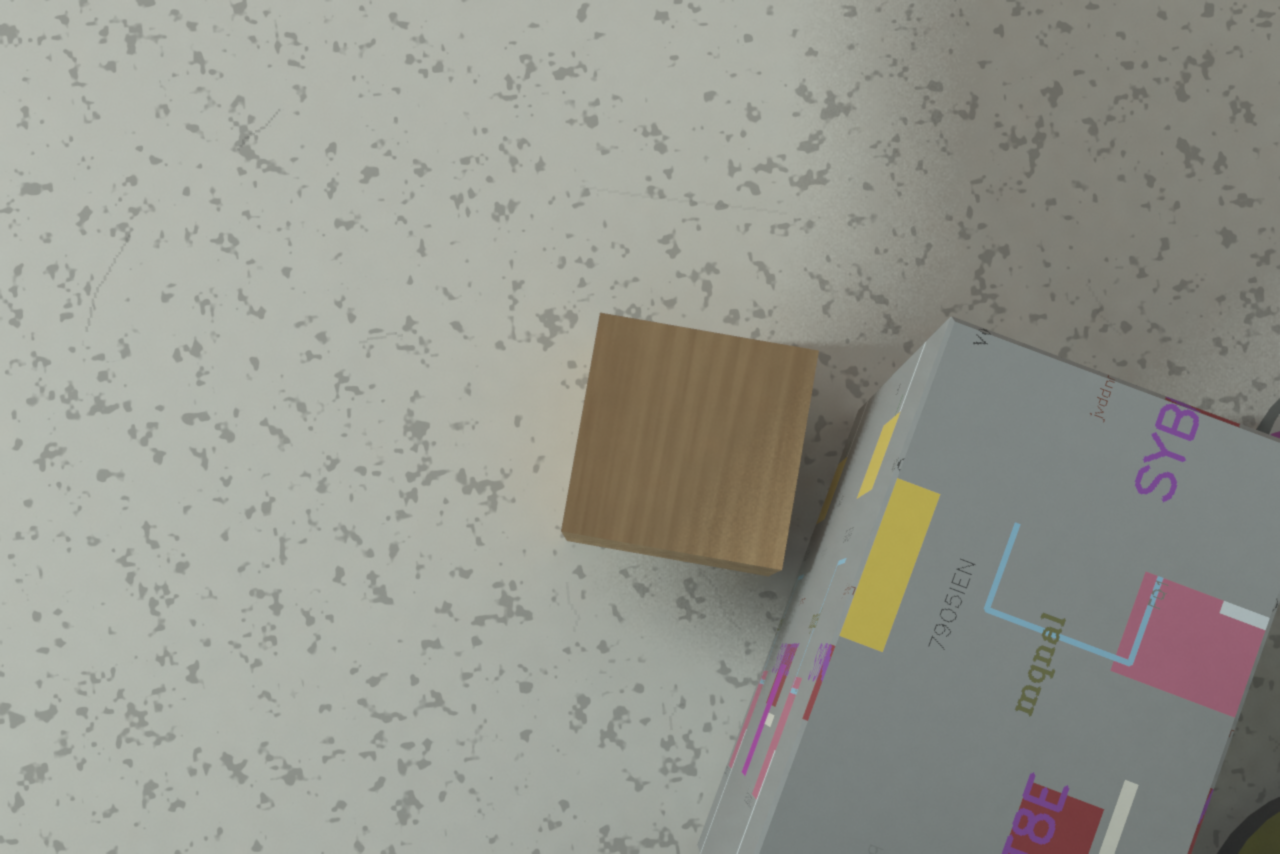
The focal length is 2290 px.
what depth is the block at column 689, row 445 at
Maybe 47.6 centimetres.

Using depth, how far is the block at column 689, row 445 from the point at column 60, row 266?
It's about 15.7 centimetres.

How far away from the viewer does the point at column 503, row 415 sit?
Looks like 52.3 centimetres.

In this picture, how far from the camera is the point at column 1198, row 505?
It's about 36.8 centimetres away.

